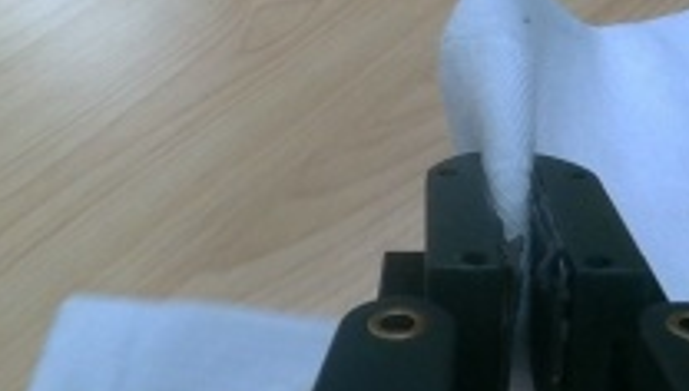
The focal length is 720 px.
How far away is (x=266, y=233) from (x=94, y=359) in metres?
0.05

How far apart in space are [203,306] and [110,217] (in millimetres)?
39

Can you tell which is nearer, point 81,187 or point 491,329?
point 491,329

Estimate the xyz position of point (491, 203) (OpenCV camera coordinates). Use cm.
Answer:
(2.1, 0.1, 9.8)

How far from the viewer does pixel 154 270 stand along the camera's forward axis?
19.2cm

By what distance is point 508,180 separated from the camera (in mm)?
111

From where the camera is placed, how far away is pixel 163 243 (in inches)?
7.72

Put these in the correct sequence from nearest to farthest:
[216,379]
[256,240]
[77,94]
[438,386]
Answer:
[438,386] → [216,379] → [256,240] → [77,94]

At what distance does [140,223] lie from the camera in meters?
0.20

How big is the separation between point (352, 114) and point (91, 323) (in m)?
0.09

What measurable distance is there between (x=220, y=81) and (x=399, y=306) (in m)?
0.16

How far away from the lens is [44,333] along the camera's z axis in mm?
187

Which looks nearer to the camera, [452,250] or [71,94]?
[452,250]

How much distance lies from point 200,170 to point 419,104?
0.06 meters

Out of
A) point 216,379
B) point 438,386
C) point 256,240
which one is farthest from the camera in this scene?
point 256,240

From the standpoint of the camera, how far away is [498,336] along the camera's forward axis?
8.2cm

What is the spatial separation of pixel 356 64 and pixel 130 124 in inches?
2.64

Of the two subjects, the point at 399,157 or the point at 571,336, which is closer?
the point at 571,336

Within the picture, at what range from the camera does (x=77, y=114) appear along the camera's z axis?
22.3cm

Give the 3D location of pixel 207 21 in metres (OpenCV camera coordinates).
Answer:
(-0.042, -0.054, 0.238)

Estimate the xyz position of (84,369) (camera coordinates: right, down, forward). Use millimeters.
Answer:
(-60, 41, 177)

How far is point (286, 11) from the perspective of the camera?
23.7cm

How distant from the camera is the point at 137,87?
22.6 centimetres
